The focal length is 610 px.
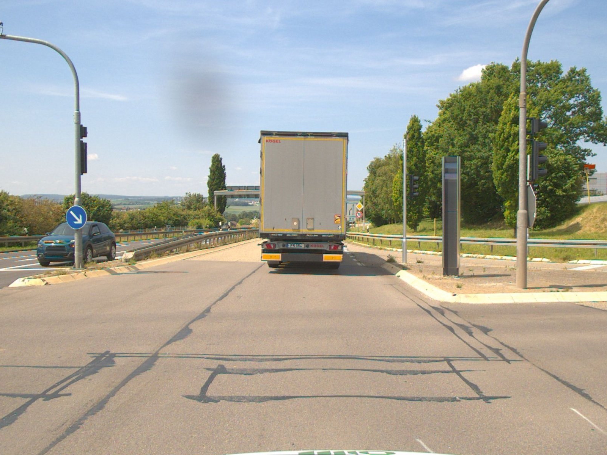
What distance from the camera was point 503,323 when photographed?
31.6 feet

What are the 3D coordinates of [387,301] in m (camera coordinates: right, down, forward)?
(1.64, 1.38, 11.89)

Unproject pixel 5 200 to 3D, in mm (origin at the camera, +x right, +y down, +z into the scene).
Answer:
(-21232, -1834, 43946)

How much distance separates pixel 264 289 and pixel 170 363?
7112mm

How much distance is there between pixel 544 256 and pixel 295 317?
1941 centimetres

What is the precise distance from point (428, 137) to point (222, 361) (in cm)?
5269

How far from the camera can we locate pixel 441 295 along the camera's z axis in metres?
12.3

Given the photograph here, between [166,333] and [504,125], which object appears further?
[504,125]

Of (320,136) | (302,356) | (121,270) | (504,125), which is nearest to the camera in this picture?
(302,356)

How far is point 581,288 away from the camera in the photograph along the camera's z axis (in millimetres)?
13106

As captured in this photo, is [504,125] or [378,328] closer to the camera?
[378,328]

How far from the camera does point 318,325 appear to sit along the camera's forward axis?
9110 millimetres

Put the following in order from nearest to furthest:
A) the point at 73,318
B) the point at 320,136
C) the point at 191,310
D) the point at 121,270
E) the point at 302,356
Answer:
1. the point at 302,356
2. the point at 73,318
3. the point at 191,310
4. the point at 121,270
5. the point at 320,136

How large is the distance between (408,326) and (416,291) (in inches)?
191

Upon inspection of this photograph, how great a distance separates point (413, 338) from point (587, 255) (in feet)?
64.5

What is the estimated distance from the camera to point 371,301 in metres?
11.9

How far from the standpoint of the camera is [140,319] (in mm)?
9500

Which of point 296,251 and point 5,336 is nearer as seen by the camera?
point 5,336

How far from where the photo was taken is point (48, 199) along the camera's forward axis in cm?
4625

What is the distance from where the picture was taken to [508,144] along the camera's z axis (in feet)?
112

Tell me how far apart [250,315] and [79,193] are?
76160 millimetres

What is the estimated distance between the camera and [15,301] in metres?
11.6

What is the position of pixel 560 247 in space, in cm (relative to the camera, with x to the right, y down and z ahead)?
(1246, 90, 2953)
